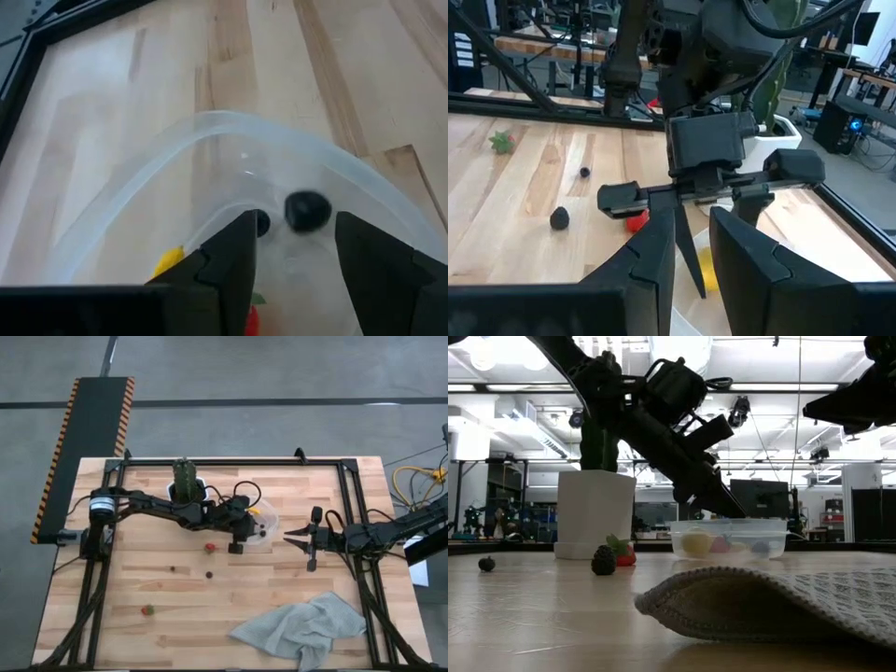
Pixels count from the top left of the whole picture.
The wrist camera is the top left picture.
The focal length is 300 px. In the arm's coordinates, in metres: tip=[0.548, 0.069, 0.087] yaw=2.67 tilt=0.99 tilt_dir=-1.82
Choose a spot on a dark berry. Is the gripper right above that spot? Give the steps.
Dark berry: at (308, 210)
Going straight down, the gripper lands at: (327, 270)
Gap right in the picture ≈ -0.004 m
Gap up in the picture ≈ 0.027 m
Picture right, in the arm's axes = (cos(yaw), sin(yaw)) = (cos(2.67), sin(2.67)) = (-0.891, 0.454)
Picture up, in the arm's axes = (-sin(yaw), cos(yaw)) = (-0.454, -0.891)
Move = gap right * picture right + gap up * picture up = -0.004 * (-0.891, 0.454) + 0.027 * (-0.454, -0.891) = (-0.009, -0.026) m
Goal = tip + move = (0.548, 0.069) + (-0.009, -0.026) = (0.539, 0.043) m
Distance to move = sqrt((-0.009)^2 + (-0.026)^2) = 0.028 m
Lined up (within 0.02 m)? 0.028 >= 0.02, so no
